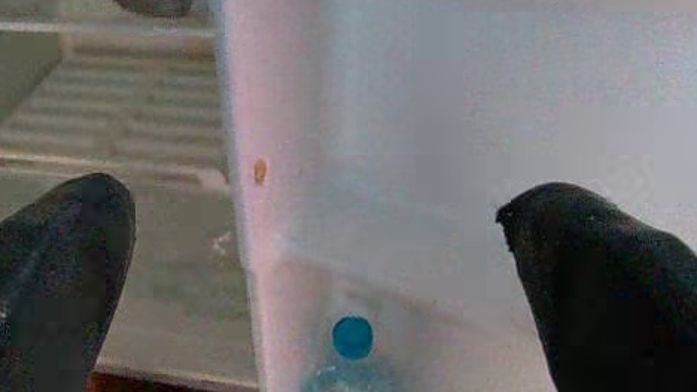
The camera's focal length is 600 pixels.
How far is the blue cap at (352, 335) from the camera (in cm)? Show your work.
Physical size ≈ 3.1 cm
Edge pixels: (352, 316), (352, 359)
Size in pixels = 359 − 316 = 43 px
Depth = focal length × physical size ÷ size in pixels = 600 × 3.1 ÷ 43 = 43.3 cm
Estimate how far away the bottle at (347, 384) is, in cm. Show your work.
Physical size ≈ 6.5 cm
Edge pixels: (310, 384), (392, 384)
Size in pixels = 392 − 310 = 82 px
Depth = focal length × physical size ÷ size in pixels = 600 × 6.5 ÷ 82 = 47.6 cm
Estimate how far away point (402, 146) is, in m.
0.334
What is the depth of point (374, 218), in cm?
35.0
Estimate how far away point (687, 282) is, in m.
0.067
